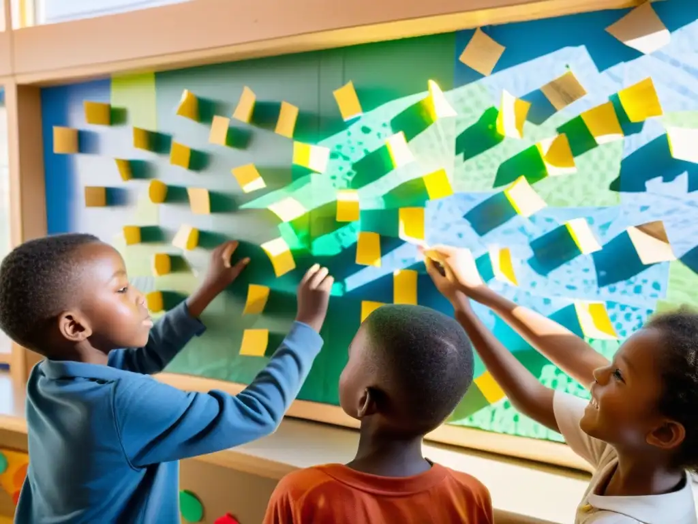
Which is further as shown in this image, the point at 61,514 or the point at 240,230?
the point at 240,230

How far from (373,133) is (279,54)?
0.28 meters

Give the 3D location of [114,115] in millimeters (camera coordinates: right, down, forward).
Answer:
(-591, -368, 1302)

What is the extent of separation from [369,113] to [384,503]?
71 cm

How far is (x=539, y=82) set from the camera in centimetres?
91

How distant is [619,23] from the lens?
33.1 inches

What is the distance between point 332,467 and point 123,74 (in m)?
1.07

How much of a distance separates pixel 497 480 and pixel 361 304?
41 centimetres

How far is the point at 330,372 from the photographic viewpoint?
1.11 metres

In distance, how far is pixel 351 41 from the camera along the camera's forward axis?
3.31 ft

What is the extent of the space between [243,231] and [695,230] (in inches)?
34.1

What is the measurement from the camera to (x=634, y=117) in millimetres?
852

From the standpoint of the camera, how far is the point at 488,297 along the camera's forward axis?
36.5 inches

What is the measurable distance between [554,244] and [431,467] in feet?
1.50

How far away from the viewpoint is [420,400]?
0.65m

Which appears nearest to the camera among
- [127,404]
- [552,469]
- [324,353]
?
[127,404]

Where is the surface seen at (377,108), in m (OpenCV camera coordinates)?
(0.06, -0.30, 1.02)

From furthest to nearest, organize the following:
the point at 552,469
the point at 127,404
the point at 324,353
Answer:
the point at 324,353, the point at 552,469, the point at 127,404

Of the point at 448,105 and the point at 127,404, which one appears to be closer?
the point at 127,404

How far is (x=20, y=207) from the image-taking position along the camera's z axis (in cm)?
136

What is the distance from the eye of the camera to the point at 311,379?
113 cm

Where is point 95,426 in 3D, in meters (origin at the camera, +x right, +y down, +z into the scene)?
(-0.36, 0.23, 0.74)
